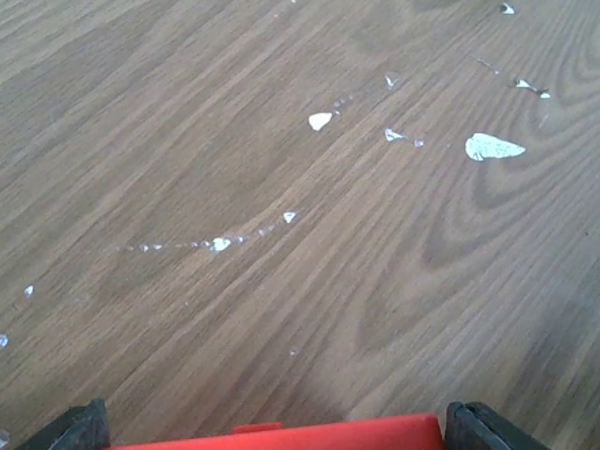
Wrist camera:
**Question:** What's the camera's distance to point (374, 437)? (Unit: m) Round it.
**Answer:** 0.09 meters

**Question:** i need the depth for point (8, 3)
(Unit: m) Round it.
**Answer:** 0.18 meters

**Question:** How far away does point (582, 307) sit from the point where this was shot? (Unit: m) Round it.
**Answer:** 0.18 meters

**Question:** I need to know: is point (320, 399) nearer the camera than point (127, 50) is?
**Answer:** yes

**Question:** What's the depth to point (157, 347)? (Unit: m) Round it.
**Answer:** 0.15 meters

